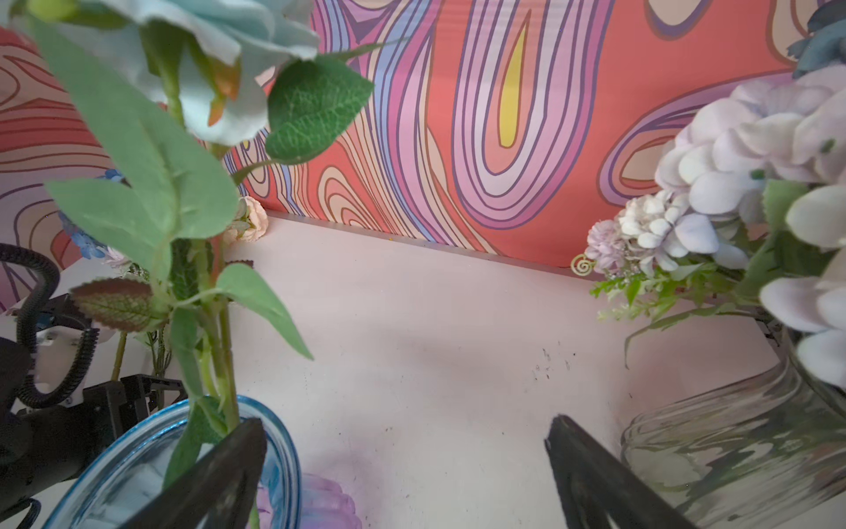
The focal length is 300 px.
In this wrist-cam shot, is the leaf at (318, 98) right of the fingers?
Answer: No.
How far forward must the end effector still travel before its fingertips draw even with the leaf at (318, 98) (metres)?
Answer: 0.032 metres.
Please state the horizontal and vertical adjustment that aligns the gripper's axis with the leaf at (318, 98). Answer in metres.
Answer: 0.023 metres to the left; 0.089 metres up.
